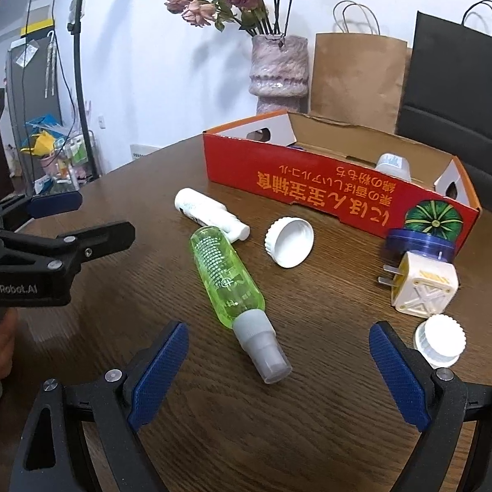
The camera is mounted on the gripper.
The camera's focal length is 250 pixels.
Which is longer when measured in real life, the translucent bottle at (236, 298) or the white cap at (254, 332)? translucent bottle
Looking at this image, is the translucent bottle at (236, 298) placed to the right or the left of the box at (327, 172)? left
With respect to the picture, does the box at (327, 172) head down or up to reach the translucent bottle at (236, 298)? down
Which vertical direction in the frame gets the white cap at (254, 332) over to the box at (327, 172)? up
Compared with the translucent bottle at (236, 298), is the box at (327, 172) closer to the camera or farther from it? farther
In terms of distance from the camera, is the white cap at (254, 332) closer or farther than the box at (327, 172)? closer
